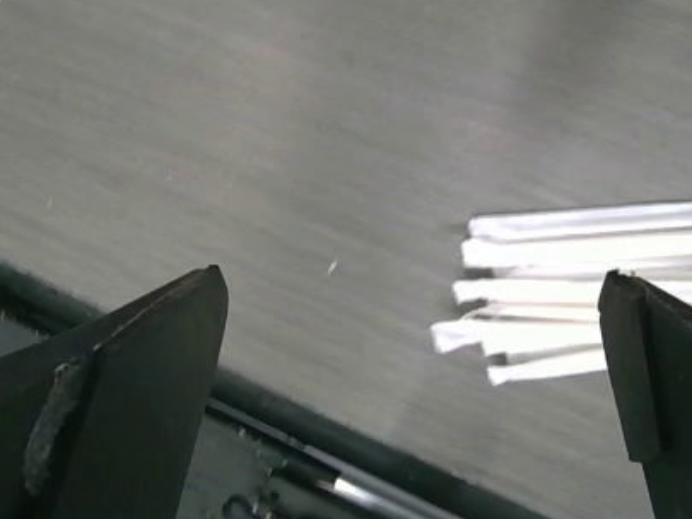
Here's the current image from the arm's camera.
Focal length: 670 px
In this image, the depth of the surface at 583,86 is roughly 30.0 centimetres.
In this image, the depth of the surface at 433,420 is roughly 39.8 centimetres.
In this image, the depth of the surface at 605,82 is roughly 29.6 centimetres.
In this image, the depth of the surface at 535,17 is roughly 29.8 centimetres.
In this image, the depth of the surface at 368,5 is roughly 32.5 centimetres.
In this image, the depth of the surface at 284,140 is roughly 36.9 centimetres.
